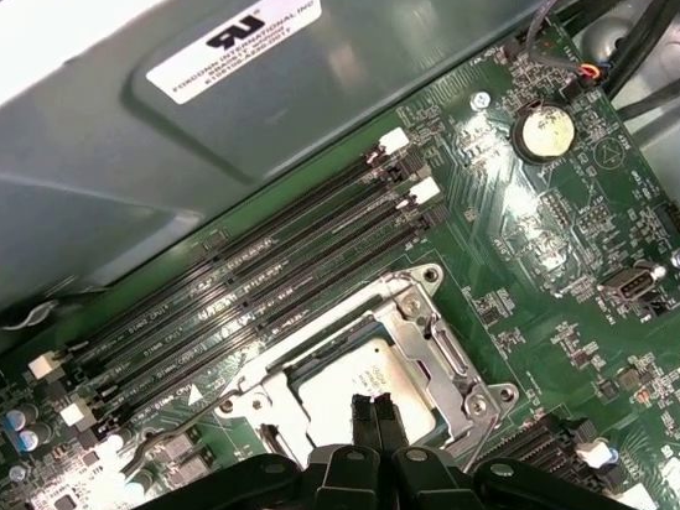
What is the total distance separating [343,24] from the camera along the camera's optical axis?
3.87 inches

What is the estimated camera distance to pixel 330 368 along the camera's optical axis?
0.611 feet

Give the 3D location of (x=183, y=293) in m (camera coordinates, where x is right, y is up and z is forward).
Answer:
(-0.061, -0.015, 0.193)

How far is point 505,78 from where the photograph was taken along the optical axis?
0.630ft

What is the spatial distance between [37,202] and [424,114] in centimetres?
14.1

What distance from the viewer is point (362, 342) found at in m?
0.189

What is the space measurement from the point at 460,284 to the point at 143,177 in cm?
12.7

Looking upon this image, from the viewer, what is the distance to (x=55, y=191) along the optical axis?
0.309 feet

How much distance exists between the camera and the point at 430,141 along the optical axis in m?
0.193

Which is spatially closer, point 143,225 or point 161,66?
point 161,66

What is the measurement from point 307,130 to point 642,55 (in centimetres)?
14.7

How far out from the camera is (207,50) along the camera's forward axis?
77mm

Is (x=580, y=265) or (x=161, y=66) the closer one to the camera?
(x=161, y=66)

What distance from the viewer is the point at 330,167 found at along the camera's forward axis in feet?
0.629

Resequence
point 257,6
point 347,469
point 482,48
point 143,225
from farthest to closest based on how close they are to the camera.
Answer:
point 482,48
point 143,225
point 347,469
point 257,6

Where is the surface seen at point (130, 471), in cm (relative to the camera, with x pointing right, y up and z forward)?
(-8.3, -8.6, 19.6)

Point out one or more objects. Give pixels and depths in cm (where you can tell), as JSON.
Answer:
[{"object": "coin battery", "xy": [541, 134], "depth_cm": 18.6}, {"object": "cpu", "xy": [349, 395]}]

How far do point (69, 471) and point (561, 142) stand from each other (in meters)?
0.233
